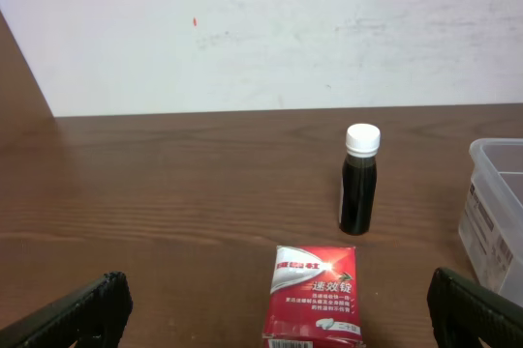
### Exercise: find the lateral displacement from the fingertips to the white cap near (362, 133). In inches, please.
3.2 right

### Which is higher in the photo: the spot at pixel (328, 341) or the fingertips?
The fingertips.

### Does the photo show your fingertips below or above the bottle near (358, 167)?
Below.

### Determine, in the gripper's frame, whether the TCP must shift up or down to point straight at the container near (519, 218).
down

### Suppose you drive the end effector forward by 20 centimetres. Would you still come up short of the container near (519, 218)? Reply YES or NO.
NO.

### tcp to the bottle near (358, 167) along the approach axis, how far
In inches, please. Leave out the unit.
7.5

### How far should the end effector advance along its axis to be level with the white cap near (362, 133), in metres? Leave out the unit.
0.191

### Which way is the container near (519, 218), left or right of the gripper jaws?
right

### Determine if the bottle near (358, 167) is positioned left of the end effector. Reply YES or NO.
NO.

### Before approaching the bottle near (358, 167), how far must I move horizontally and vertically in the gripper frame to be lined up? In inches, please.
3.2 right and 1.9 down

